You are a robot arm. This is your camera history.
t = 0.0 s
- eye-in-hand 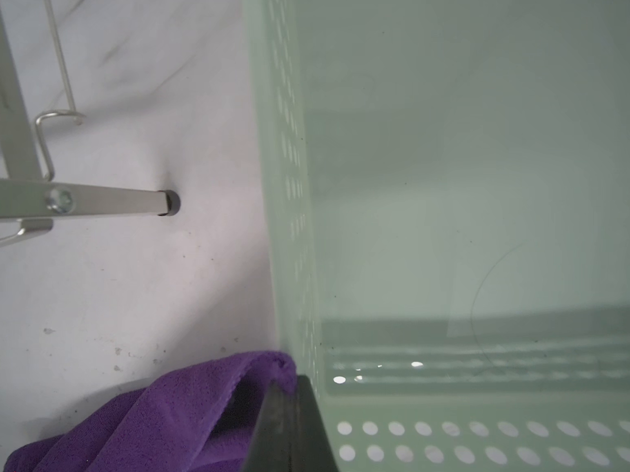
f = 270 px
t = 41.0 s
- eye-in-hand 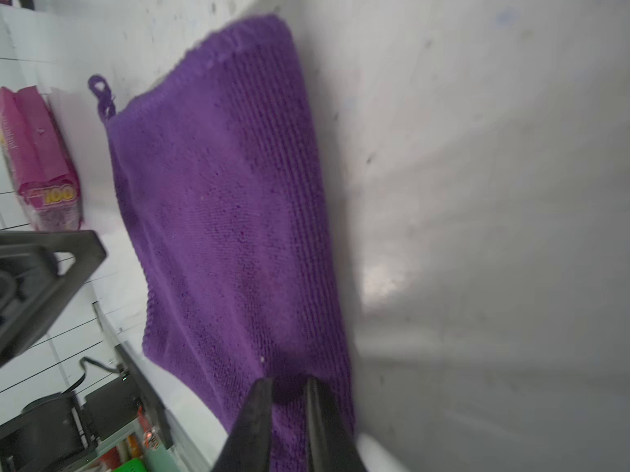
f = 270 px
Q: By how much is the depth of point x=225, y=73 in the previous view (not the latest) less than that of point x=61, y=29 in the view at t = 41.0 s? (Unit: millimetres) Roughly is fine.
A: 42 mm
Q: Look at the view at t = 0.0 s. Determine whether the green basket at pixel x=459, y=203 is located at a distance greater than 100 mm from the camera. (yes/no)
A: yes
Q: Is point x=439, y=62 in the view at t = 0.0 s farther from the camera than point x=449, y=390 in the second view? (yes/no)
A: yes
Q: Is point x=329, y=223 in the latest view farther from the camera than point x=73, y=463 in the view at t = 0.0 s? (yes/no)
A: no
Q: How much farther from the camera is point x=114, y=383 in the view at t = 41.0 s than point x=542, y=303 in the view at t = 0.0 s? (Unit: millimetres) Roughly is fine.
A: 177 mm
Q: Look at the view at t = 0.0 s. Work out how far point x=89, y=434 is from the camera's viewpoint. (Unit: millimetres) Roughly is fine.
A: approximately 170 mm
